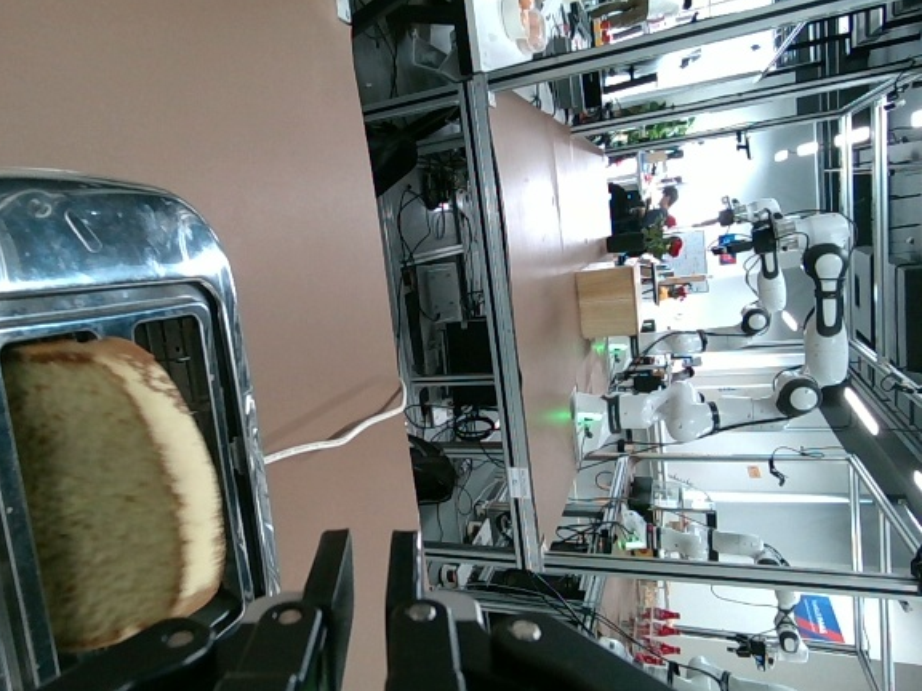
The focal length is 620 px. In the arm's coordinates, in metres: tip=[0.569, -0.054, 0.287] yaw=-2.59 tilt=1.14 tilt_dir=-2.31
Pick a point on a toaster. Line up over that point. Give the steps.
Toaster: pixel (74, 258)
Going straight down, the gripper lands at: (142, 541)
Gap right in the picture ≈ -0.012 m
Gap up in the picture ≈ 0.095 m
Picture right, in the arm's axes = (cos(yaw), sin(yaw)) = (cos(-2.59), sin(-2.59)) = (-0.852, -0.524)
Picture up, in the arm's axes = (-sin(yaw), cos(yaw)) = (0.524, -0.852)
Move = gap right × picture right + gap up × picture up = -0.012 × (-0.852, -0.524) + 0.095 × (0.524, -0.852) = (0.060, -0.075) m
Goal = tip + move = (0.569, -0.054) + (0.060, -0.075) = (0.629, -0.129) m
Distance to move = √(0.060² + (-0.075)²) = 0.096 m
Lined up already (within 0.02 m)? 0.096 ≥ 0.02, so no
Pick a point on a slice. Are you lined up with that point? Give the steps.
Slice: pixel (108, 488)
Going straight down, the gripper lands at: (142, 541)
Gap right in the picture ≈ -0.005 m
Gap up in the picture ≈ 0.017 m
Picture right, in the arm's axes = (cos(yaw), sin(yaw)) = (cos(-2.59), sin(-2.59)) = (-0.852, -0.524)
Picture up, in the arm's axes = (-sin(yaw), cos(yaw)) = (0.524, -0.852)
Move = gap right × picture right + gap up × picture up = -0.005 × (-0.852, -0.524) + 0.017 × (0.524, -0.852) = (0.013, -0.012) m
Goal = tip + move = (0.569, -0.054) + (0.013, -0.012) = (0.582, -0.066) m
Distance to move = √(0.013² + (-0.012)²) = 0.018 m
Lined up (within 0.02 m)? 0.018 < 0.02, so yes
